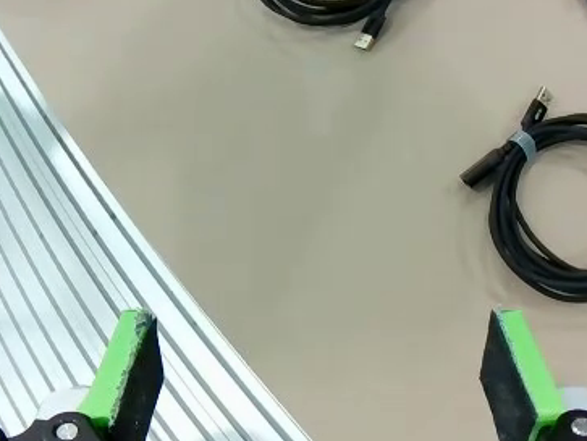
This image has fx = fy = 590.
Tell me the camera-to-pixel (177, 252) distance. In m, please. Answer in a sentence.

The distance from the camera to pixel (177, 252) is 0.455m.

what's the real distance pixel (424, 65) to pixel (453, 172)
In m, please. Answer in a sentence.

The segment joining pixel (424, 65) and pixel (453, 172) has a length of 0.095m.

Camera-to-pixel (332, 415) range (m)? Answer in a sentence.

From where the picture was taken, pixel (332, 415) is about 0.383m away.

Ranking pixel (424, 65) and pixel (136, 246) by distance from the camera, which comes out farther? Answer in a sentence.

Between pixel (136, 246) and pixel (424, 65), the one that lies farther from the camera is pixel (136, 246).

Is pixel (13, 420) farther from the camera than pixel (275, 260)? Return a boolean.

True

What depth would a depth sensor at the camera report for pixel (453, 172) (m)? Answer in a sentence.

From where the picture was taken, pixel (453, 172) is about 0.413m away.

